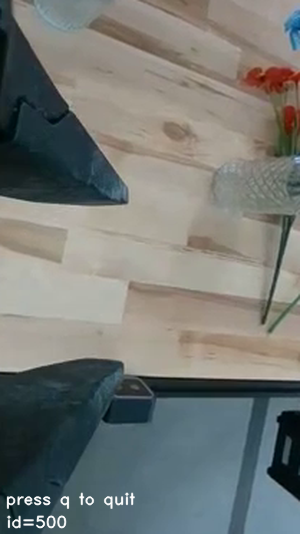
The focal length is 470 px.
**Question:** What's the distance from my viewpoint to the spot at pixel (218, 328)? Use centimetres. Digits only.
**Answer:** 51.5

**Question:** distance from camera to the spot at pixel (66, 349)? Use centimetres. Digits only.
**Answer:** 44.4

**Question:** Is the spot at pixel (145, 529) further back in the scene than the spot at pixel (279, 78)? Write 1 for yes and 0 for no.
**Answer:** 1

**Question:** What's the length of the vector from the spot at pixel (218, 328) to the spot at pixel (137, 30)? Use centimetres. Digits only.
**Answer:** 31.6

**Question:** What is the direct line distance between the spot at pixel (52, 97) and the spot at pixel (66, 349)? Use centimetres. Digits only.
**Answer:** 39.4

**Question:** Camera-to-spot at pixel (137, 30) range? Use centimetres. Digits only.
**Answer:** 43.2

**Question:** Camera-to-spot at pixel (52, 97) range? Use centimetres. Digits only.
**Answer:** 6.9

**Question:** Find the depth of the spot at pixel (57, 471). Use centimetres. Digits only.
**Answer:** 7.5

